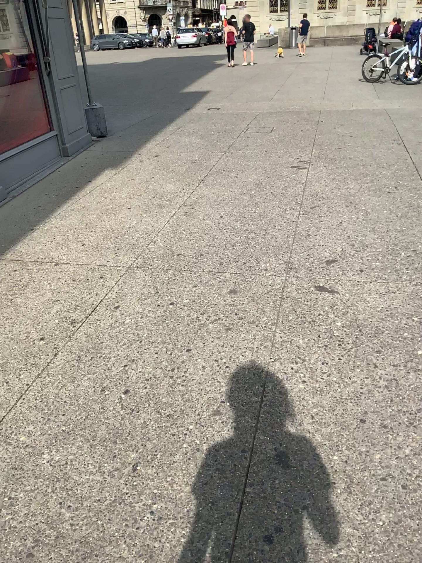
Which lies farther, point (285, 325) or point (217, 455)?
point (285, 325)

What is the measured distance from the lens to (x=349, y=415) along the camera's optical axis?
199 centimetres

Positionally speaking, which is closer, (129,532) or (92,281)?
(129,532)

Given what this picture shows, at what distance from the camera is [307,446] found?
73.3 inches

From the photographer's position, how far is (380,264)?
10.5 feet

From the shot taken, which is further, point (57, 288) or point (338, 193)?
point (338, 193)

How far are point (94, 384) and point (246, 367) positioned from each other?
29.4 inches

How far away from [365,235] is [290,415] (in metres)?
2.03

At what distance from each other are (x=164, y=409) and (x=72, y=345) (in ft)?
2.49

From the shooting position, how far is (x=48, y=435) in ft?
6.55

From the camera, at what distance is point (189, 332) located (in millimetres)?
2621

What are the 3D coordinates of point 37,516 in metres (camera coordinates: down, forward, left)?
(0.86, 1.67, 0.62)

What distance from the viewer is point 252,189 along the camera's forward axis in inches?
187

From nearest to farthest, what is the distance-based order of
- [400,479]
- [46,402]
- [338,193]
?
[400,479] → [46,402] → [338,193]

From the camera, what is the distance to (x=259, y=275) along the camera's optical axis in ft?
10.4

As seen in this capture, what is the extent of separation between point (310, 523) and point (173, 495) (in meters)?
0.49

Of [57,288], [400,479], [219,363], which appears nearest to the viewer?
[400,479]

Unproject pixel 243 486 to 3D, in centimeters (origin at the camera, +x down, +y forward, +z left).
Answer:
(77, 172, -12)

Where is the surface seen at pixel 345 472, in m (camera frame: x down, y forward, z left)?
(0.74, 1.74, -0.50)

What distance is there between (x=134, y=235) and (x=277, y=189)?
5.33ft

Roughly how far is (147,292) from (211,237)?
948mm

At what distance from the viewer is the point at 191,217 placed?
419 centimetres

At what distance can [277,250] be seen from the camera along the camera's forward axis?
348cm
